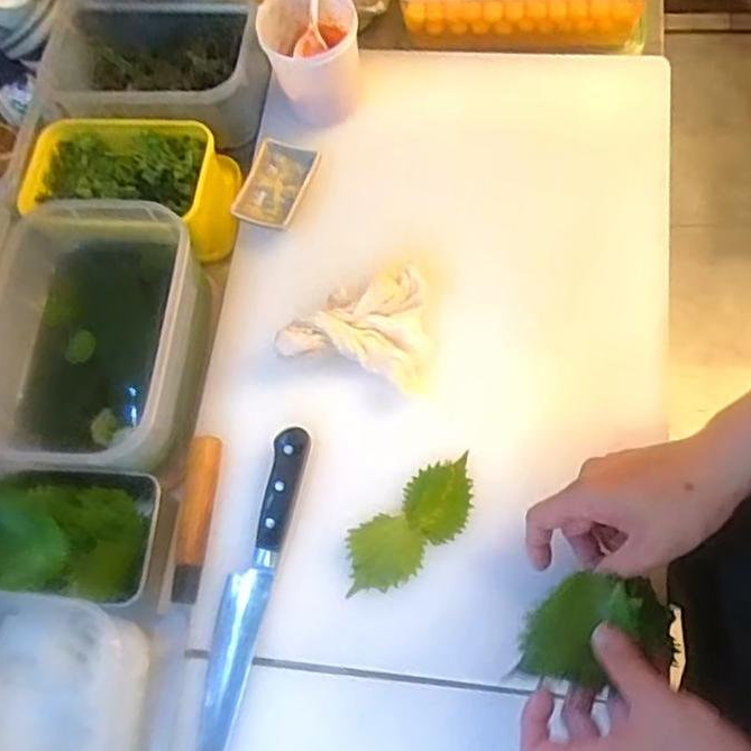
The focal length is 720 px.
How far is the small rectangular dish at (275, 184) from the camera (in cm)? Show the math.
Endpoints: (293, 146), (257, 226)
Real size: about 8.6 cm
Size in the image = sqrt((293 - 257)^2 + (226 - 146)^2) = 88 px
Distance from the camera = focal length * real size / size in the image = 720 * 8.6 / 88 = 70.4 cm
